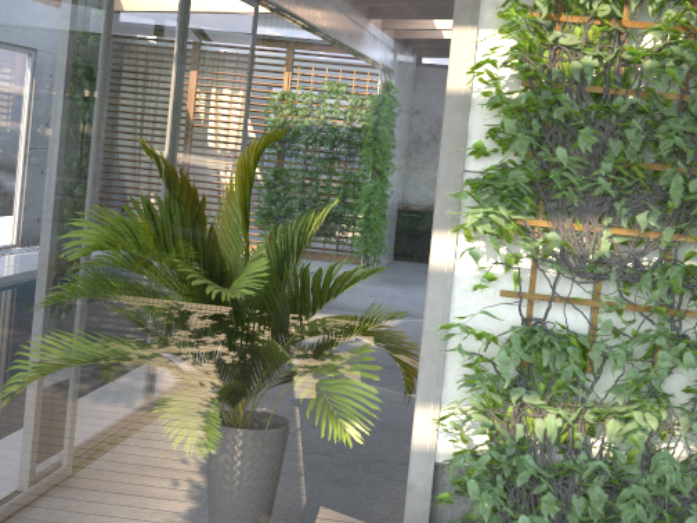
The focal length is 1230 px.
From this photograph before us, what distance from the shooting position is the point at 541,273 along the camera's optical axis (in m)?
3.87

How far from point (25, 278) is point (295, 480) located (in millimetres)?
1114

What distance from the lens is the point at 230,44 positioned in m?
3.98

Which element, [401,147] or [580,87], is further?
[401,147]

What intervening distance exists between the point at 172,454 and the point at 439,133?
137 cm

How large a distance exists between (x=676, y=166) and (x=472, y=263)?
687 mm

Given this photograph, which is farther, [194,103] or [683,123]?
[194,103]

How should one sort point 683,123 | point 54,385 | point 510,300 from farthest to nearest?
point 54,385 > point 510,300 > point 683,123

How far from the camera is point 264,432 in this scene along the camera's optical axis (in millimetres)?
4075

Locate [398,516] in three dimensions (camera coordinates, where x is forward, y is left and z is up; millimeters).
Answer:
(4027, -166, -822)

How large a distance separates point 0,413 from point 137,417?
1.53 ft

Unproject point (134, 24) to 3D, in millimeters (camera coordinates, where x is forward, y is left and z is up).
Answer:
(4027, 697, 777)

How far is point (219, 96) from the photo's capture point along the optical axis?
4.00 meters

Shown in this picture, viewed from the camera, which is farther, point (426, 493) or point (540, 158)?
point (426, 493)

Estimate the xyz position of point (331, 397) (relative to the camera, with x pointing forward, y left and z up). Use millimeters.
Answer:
(4031, 54, -440)

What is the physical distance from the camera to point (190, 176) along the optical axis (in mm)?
4040

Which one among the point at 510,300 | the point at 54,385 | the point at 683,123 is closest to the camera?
the point at 683,123

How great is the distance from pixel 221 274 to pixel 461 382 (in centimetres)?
85

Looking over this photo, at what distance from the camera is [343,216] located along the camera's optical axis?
3.97m

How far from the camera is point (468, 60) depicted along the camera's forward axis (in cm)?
383

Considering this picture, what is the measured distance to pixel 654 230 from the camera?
3.80 m

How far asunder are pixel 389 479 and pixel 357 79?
4.25 feet

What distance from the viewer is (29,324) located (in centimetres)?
417
